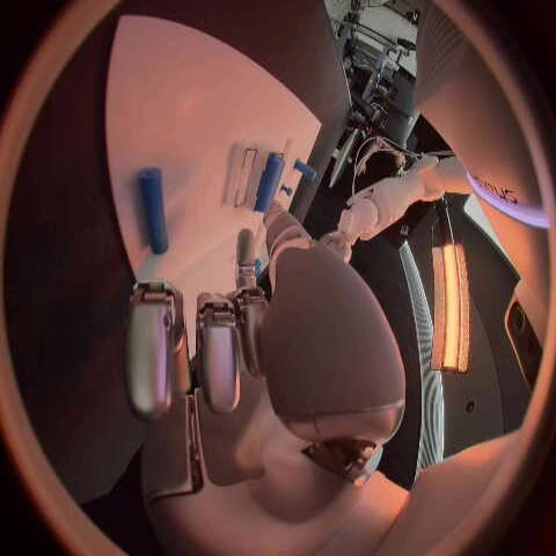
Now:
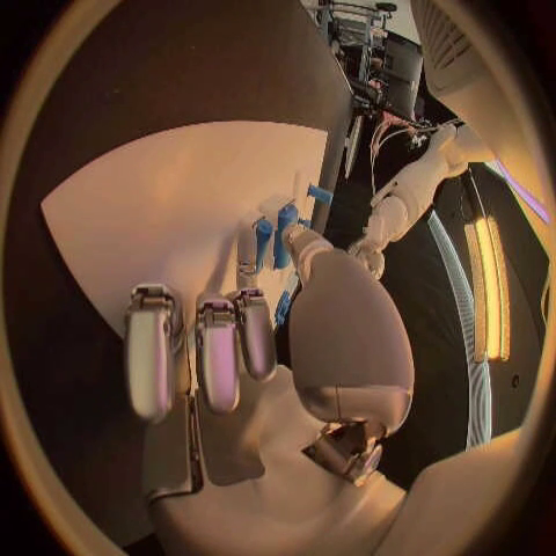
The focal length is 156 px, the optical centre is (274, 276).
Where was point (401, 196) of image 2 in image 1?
[376, 202]
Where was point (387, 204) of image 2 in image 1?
[362, 205]
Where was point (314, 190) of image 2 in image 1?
[301, 166]
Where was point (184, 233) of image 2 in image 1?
[194, 117]
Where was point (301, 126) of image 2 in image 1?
[300, 102]
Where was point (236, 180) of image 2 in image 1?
[243, 105]
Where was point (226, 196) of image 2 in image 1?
[232, 112]
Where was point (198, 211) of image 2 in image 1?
[209, 107]
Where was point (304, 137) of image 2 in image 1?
[300, 112]
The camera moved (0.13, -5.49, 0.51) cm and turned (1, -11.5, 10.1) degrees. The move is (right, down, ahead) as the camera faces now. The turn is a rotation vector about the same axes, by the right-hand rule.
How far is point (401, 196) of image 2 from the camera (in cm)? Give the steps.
In image 1: (376, 202)
Lens distortion: too large to triangulate
Estimated depth ≈ 30.1 cm
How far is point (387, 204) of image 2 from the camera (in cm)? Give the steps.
In image 1: (362, 205)
Lens distortion: too large to triangulate
Estimated depth ≈ 31.3 cm
